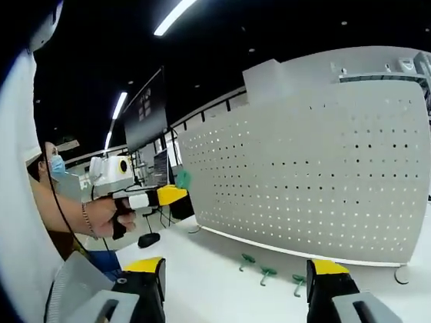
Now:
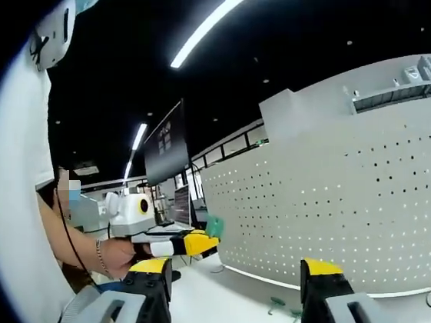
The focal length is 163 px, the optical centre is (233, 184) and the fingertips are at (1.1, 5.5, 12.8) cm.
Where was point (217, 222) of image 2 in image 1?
[185, 176]
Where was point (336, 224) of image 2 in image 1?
[309, 185]
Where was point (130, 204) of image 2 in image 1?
[112, 164]
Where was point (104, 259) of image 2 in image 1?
[90, 218]
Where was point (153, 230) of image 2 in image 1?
[131, 188]
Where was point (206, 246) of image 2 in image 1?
[176, 196]
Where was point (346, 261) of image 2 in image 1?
[315, 222]
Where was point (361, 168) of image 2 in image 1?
[340, 134]
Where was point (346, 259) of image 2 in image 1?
[314, 220]
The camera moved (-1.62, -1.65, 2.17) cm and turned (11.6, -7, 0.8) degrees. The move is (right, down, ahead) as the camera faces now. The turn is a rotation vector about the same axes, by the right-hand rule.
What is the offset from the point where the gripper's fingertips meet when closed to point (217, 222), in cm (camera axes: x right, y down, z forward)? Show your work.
Same point in image 1: (185, 176)
Lens distortion: too large to triangulate
Estimated depth ≈ 22.5 cm
Right of the camera ≈ -2.2 cm
Down from the camera ≈ 5.4 cm
From the fingertips = (right, down, depth) - fingertips = (-2.2, 5.4, 22.5) - (1.1, 5.5, 12.8) = (-3.3, -0.1, 9.7) cm
If I closed now, would that point be between the fingertips? no
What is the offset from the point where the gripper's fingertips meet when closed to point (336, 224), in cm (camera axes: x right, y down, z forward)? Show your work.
Same point in image 1: (309, 185)
Lens distortion: too large to triangulate
Estimated depth ≈ 25.9 cm
Right of the camera ≈ 19.8 cm
Down from the camera ≈ 7.6 cm
From the fingertips = (right, down, depth) - fingertips = (19.8, 7.6, 25.9) - (1.1, 5.5, 12.8) = (18.7, 2.1, 13.1) cm
If I closed now, would that point be between the fingertips? no
